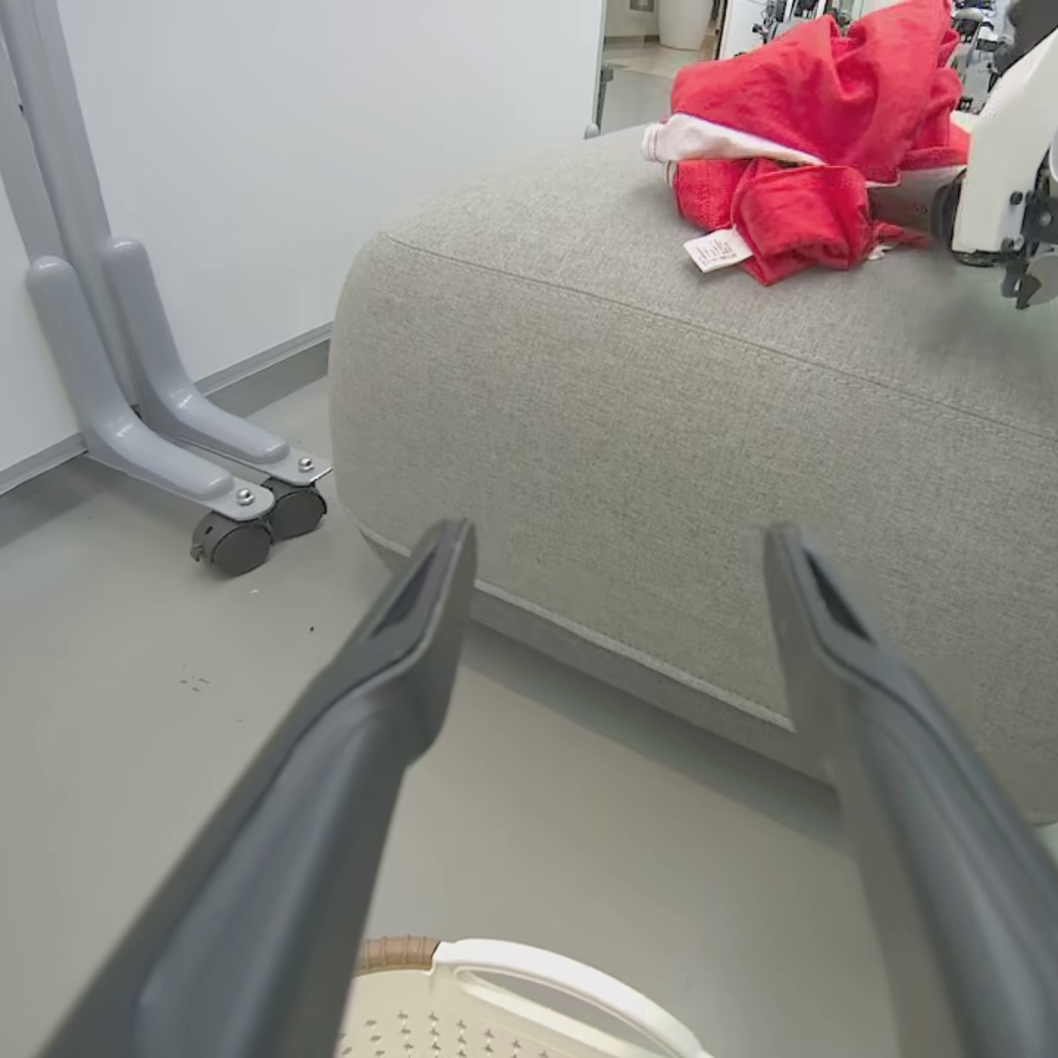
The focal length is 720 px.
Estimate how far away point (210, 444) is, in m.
0.676
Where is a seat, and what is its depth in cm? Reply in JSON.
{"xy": [775, 410], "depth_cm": 35.6}
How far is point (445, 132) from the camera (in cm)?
97.2
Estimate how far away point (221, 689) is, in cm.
53.9
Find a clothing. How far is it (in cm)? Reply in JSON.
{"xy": [819, 146], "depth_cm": 39.8}
